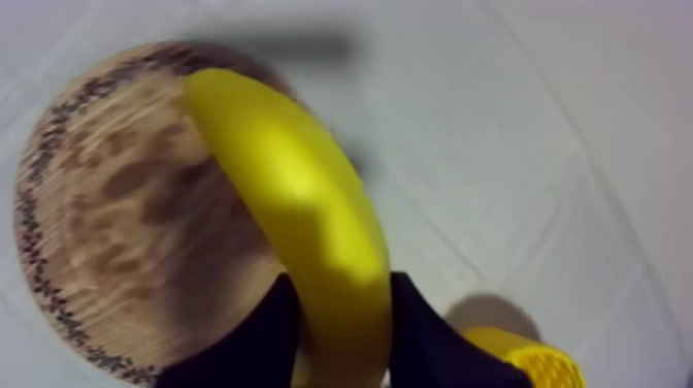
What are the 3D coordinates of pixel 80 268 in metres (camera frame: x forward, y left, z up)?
(0.287, 0.244, -0.064)

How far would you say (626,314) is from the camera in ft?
1.563

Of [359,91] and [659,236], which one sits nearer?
[359,91]

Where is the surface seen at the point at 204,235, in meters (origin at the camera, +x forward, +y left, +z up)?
(0.318, 0.128, -0.034)

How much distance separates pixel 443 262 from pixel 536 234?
0.119 meters

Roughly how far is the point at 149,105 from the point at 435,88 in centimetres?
25.8

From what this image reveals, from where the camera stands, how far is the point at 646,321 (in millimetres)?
496

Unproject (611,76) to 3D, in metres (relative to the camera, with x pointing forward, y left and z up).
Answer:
(0.431, -0.329, 0.155)

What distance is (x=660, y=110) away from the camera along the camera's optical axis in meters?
0.467

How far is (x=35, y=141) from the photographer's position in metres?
0.264

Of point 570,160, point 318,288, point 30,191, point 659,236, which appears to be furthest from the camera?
point 659,236

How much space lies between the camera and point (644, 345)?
1.650 ft

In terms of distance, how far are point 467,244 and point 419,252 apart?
5.3cm

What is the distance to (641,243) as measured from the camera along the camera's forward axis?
0.471m

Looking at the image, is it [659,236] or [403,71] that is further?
[659,236]

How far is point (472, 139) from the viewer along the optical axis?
38.0cm

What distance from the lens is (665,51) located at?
46.8cm

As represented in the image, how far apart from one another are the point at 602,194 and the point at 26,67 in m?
0.646

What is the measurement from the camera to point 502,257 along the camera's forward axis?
15.77 inches

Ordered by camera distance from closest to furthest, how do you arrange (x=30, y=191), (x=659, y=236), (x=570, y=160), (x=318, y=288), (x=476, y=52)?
(x=318, y=288) < (x=30, y=191) < (x=476, y=52) < (x=570, y=160) < (x=659, y=236)

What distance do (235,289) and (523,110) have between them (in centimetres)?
33.4

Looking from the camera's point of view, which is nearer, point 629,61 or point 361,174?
point 361,174

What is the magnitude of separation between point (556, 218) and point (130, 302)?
44.5cm
